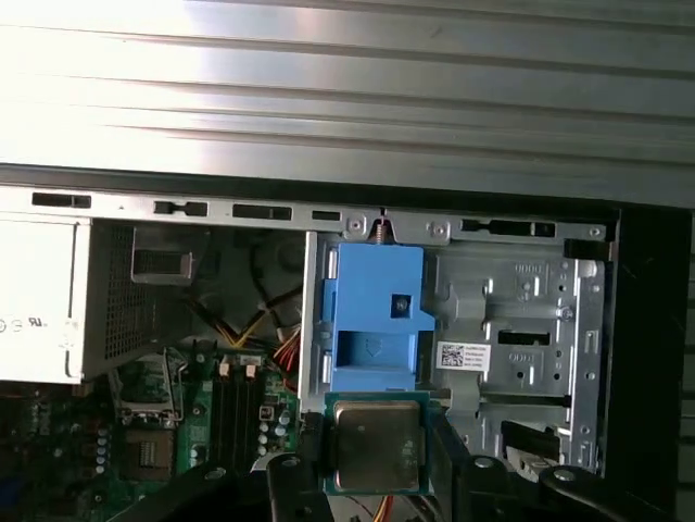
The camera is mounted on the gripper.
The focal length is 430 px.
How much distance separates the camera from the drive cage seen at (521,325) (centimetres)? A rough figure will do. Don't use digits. Twenty-one centimetres.
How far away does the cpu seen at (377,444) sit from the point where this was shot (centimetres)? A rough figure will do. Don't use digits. Fifteen centimetres.
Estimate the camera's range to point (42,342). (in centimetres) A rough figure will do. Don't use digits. Twenty centimetres.
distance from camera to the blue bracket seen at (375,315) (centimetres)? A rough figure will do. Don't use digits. Nineteen centimetres.
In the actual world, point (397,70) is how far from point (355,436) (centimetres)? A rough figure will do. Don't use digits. Thirty-two centimetres.
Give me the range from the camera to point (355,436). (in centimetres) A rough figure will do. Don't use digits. Fifteen centimetres.
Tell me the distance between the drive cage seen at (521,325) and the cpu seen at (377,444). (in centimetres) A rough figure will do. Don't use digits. Ten centimetres.
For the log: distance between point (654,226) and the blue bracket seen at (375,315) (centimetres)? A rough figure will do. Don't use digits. Thirteen centimetres.
